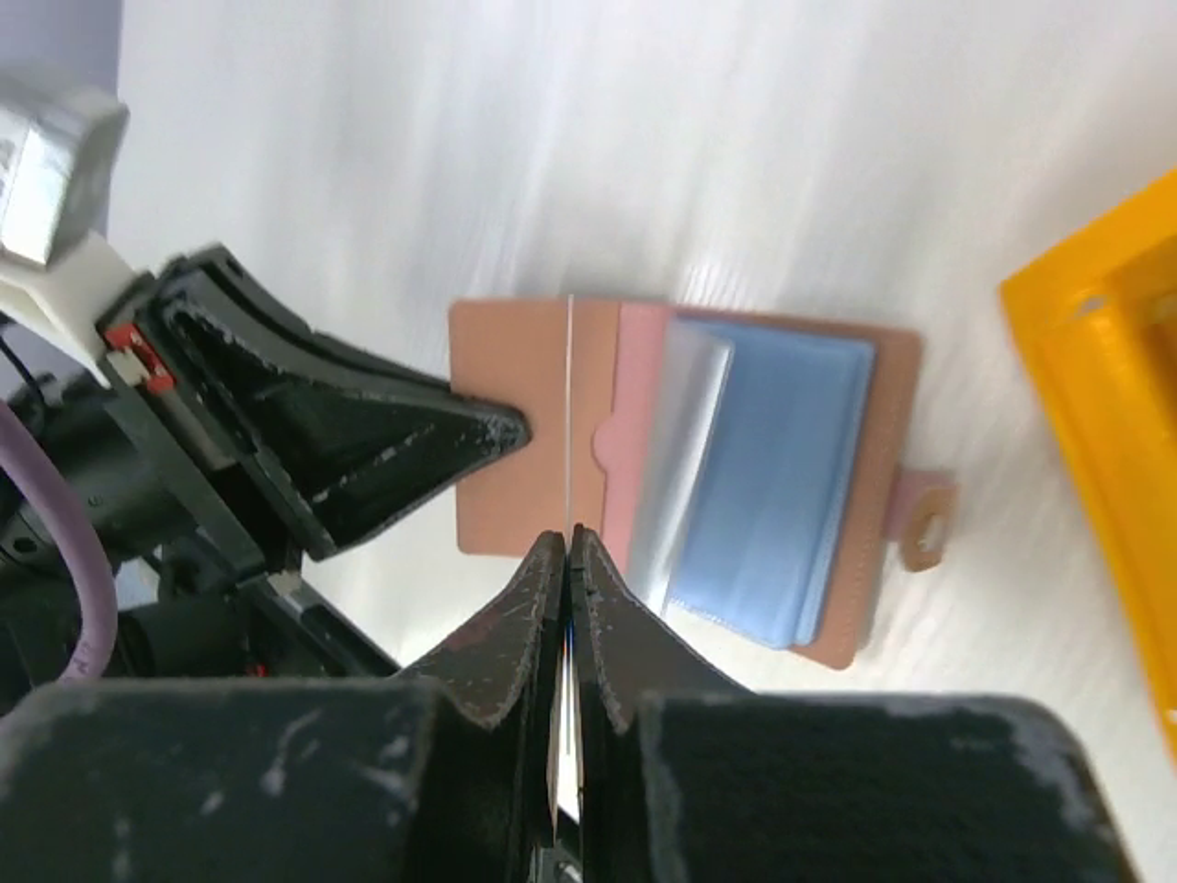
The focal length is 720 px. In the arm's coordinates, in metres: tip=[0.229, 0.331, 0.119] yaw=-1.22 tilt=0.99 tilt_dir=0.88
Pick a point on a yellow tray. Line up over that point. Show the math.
Yellow tray: at (1093, 304)
Going straight down, the gripper lands at: (757, 497)
Gap right in the image ≈ 0.086 m
Gap up in the image ≈ 0.051 m
Image right, in the arm's axes = (cos(yaw), sin(yaw)) = (cos(-1.22), sin(-1.22)) = (0.344, -0.939)
Image up, in the arm's axes = (-sin(yaw), cos(yaw)) = (0.939, 0.344)
Move = gap right * image right + gap up * image up = 0.086 * (0.344, -0.939) + 0.051 * (0.939, 0.344) = (0.077, -0.063) m
New position = tip + move = (0.229, 0.331) + (0.077, -0.063) = (0.306, 0.268) m
Distance to move = sqrt(0.077^2 + (-0.063)^2) = 0.099 m
Lined up to begin with (within 0.02 m)? 0.099 >= 0.02, so no
